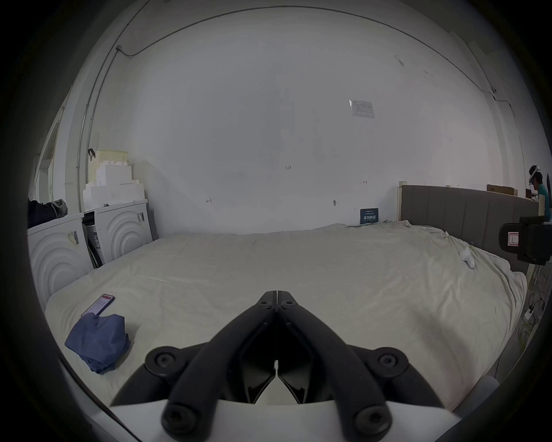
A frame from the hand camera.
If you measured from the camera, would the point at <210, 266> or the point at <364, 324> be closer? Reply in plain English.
The point at <364, 324> is nearer the lens.
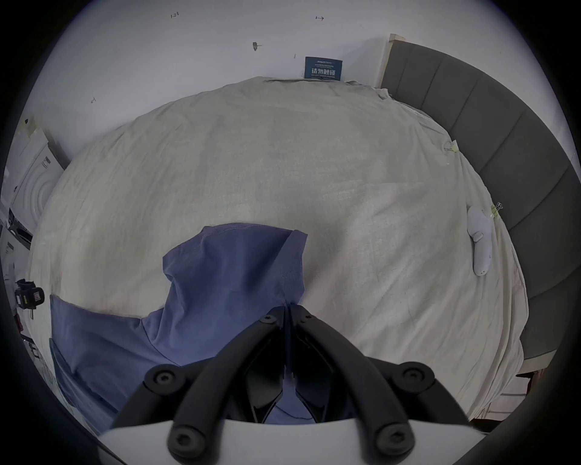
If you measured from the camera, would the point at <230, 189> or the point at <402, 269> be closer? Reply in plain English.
The point at <402, 269> is nearer the lens.
